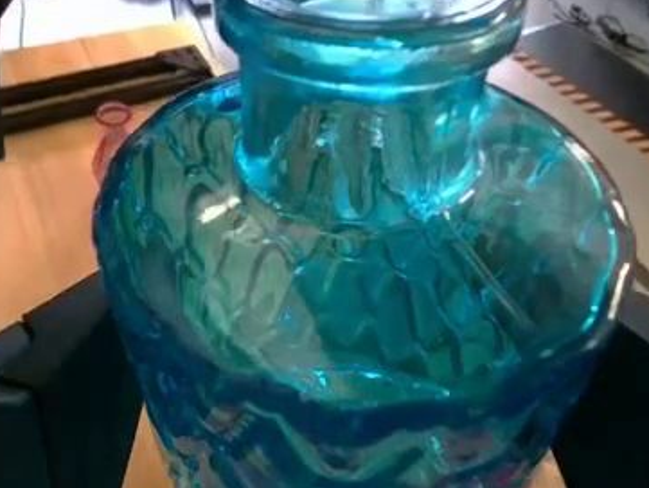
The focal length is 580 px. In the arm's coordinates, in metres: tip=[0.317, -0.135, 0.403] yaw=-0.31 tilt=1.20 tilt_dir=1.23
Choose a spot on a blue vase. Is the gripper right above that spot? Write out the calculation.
Blue vase: pixel (364, 240)
Where the gripper would land: (330, 267)
Error right in the image: about -0.003 m
Error up in the image: about -0.024 m (as if seen from straight overhead; perspective puts the point's pixel above the landing spot)
Image right, in the arm's axes = (cos(yaw), sin(yaw)) = (cos(-0.31), sin(-0.31)) = (0.952, -0.305)
Image up, in the arm's axes = (-sin(yaw), cos(yaw)) = (0.305, 0.952)
Move = error right * image right + error up * image up = -0.003 * (0.952, -0.305) + (-0.024) * (0.305, 0.952) = (-0.010, -0.022) m
New position = tip + move = (0.317, -0.135) + (-0.010, -0.022) = (0.307, -0.157) m
Length of the move = sqrt((-0.010)^2 + (-0.022)^2) = 0.024 m
Lined up (within 0.02 m)? 0.024 >= 0.02, so no
